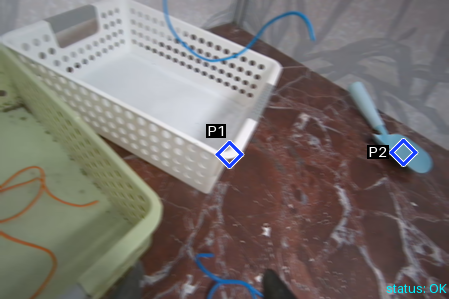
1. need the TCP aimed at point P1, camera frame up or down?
Up.
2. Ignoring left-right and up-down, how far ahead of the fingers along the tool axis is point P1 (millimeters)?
About 110 mm.
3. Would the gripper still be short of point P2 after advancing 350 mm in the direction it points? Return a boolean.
False
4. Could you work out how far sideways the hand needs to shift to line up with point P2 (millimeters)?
Right 347 mm.
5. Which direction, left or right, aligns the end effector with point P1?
Right.
